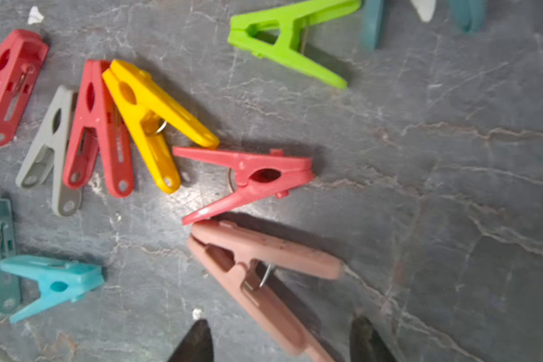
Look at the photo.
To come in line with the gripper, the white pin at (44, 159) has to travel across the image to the right.
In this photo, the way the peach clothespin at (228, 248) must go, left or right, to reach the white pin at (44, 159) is left.
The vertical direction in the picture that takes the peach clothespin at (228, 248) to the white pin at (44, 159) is up.
